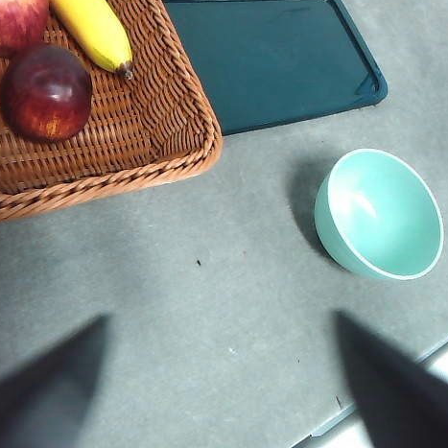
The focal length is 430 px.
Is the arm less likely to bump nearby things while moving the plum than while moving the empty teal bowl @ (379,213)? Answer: yes
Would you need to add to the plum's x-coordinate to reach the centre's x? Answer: yes
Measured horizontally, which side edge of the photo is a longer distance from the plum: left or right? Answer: right
